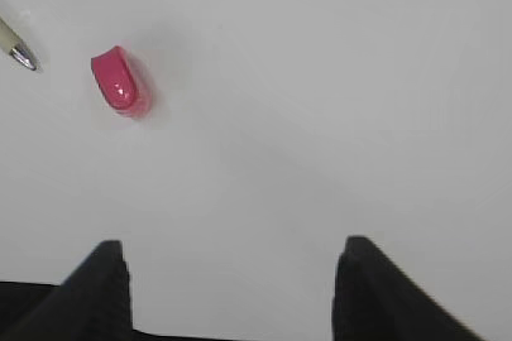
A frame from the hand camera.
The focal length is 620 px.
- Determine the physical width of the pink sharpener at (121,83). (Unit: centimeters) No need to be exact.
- I'd put it at 2 centimeters.
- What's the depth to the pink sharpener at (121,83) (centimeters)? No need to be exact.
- Maybe 33 centimeters.
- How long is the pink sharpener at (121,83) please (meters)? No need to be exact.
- About 0.04 meters, I think.
